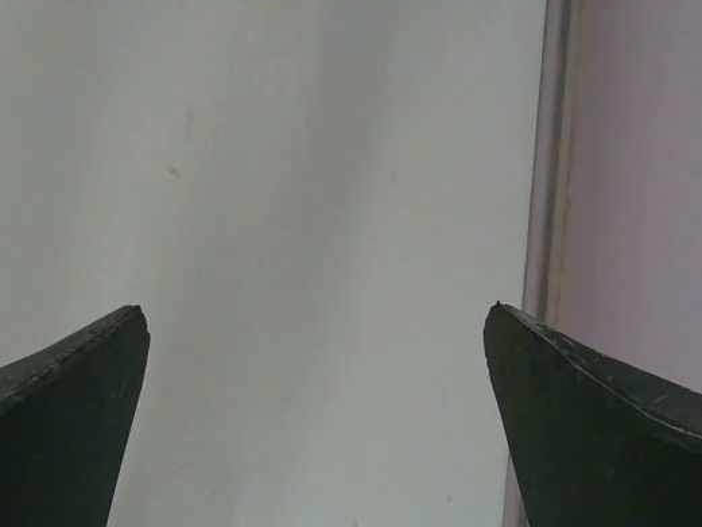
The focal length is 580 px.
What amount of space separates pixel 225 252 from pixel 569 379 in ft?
0.94

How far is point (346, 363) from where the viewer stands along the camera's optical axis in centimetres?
37.7

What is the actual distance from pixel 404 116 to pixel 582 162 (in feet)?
0.46

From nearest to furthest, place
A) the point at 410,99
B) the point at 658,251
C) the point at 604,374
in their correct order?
the point at 604,374
the point at 658,251
the point at 410,99

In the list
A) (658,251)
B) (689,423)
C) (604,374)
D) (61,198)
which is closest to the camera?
(689,423)

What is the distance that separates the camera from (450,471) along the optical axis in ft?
1.28

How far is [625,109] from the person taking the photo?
1.367 feet

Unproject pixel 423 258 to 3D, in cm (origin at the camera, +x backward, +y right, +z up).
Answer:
(-39.8, 4.9, 0.4)

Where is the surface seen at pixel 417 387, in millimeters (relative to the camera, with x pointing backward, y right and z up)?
(-388, 43, -82)

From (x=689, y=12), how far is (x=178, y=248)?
355 millimetres

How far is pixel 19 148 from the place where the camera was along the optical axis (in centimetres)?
33.3

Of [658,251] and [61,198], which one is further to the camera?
[658,251]

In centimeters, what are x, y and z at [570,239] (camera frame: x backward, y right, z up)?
(-43.2, 15.9, 1.8)

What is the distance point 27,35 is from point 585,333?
415 mm

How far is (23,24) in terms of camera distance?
0.34 meters

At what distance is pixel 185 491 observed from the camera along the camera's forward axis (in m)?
0.34

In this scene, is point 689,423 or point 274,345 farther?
point 274,345

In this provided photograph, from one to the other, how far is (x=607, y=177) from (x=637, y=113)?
4.7 cm

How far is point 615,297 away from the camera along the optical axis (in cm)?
39.9

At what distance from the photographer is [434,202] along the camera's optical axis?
0.40 meters

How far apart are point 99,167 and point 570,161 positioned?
33.2 centimetres

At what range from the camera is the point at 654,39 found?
0.40 meters
